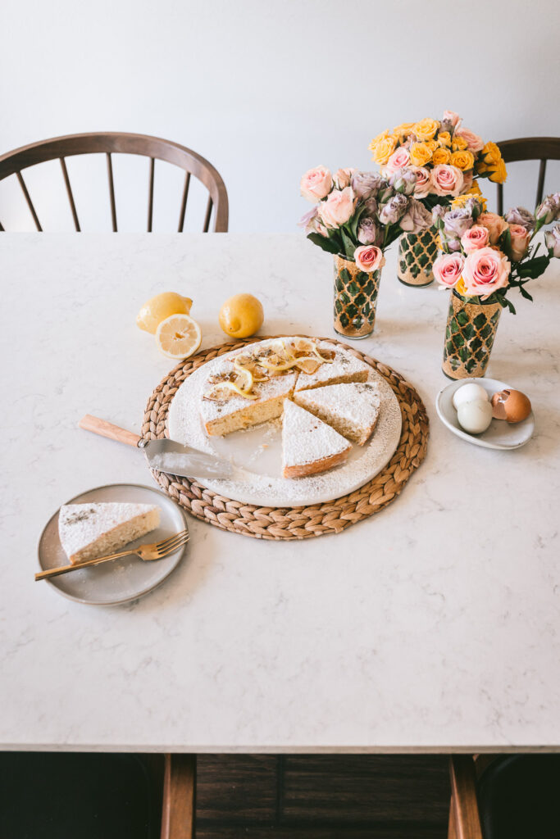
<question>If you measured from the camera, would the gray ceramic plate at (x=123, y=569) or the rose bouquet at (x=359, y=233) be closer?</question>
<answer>The gray ceramic plate</answer>
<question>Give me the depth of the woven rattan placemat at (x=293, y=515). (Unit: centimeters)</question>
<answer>100.3 centimeters</answer>
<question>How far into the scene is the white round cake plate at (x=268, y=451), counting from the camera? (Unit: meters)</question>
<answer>1.083 meters</answer>
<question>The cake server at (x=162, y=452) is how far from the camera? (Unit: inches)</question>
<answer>41.6 inches</answer>
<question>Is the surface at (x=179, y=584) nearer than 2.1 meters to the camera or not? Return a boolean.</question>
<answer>True</answer>
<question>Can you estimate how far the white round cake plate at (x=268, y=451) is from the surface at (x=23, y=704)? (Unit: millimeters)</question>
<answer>430 millimeters</answer>
